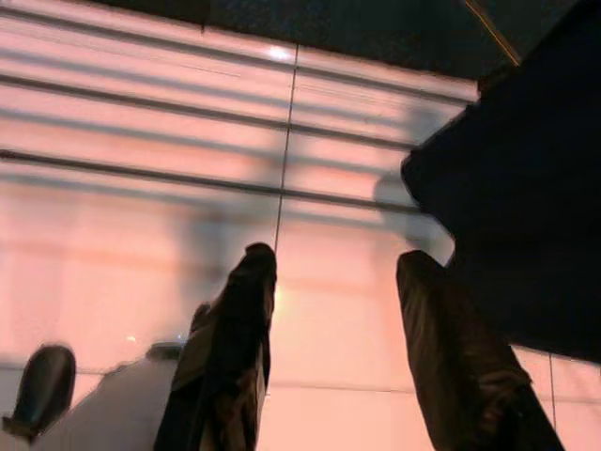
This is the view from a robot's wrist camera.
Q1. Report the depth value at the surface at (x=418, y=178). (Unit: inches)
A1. 24.2 in

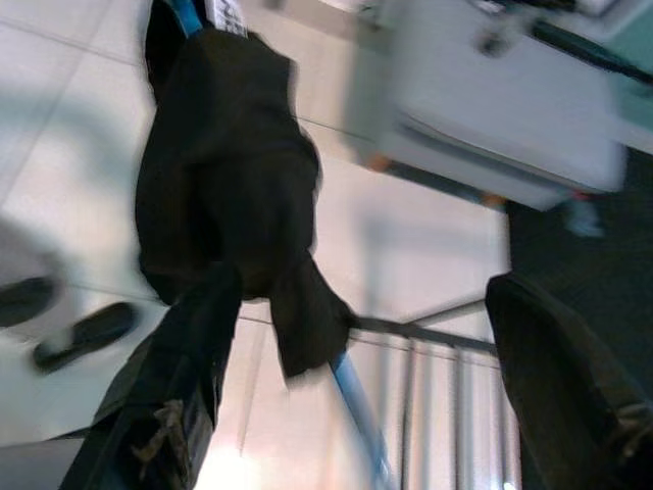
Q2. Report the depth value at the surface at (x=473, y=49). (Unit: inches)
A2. 32.8 in

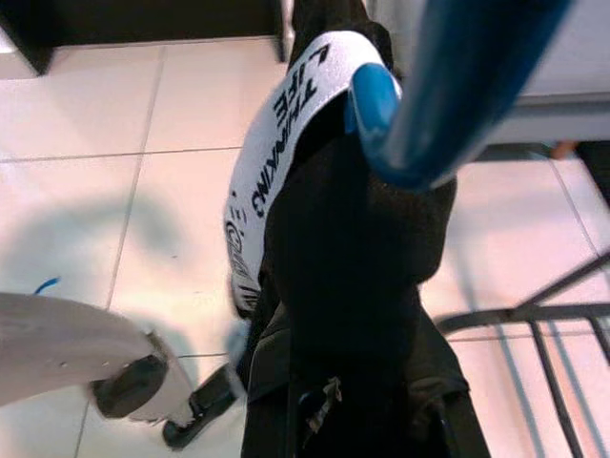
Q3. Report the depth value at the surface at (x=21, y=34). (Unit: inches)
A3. 43.0 in

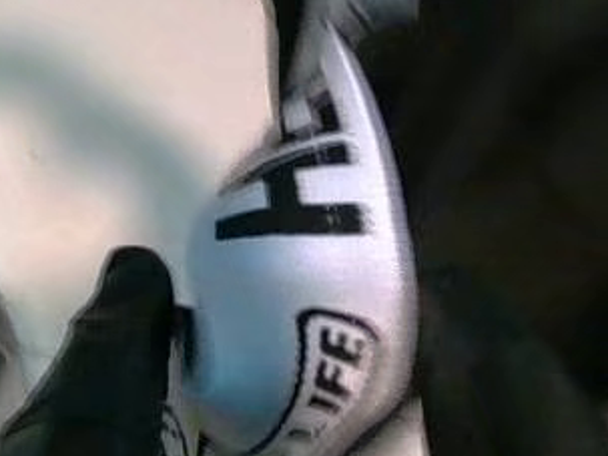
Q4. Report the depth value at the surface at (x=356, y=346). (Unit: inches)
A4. 3.4 in

